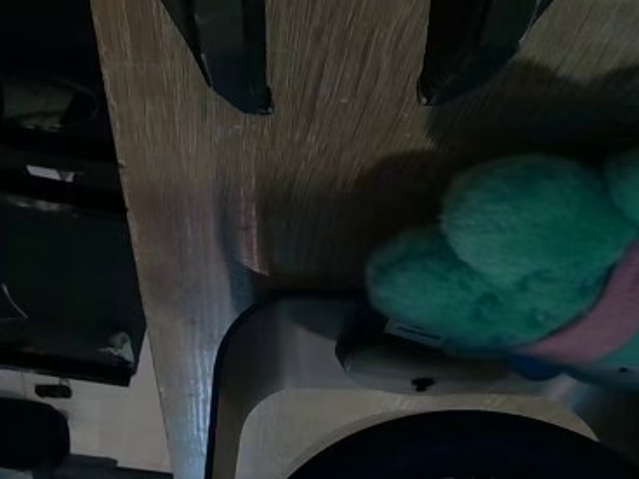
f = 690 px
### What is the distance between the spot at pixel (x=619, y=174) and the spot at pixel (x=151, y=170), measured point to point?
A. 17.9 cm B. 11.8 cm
B. 11.8 cm

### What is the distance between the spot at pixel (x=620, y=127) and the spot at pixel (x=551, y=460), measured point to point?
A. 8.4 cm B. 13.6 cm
A. 8.4 cm

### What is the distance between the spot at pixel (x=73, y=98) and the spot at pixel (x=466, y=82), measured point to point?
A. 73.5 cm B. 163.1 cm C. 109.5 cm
C. 109.5 cm

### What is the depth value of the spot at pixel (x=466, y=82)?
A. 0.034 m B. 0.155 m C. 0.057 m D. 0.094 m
D. 0.094 m

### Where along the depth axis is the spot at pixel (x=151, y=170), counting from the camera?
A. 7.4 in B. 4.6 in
A. 7.4 in

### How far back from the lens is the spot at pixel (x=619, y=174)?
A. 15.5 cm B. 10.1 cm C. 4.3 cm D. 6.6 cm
A. 15.5 cm

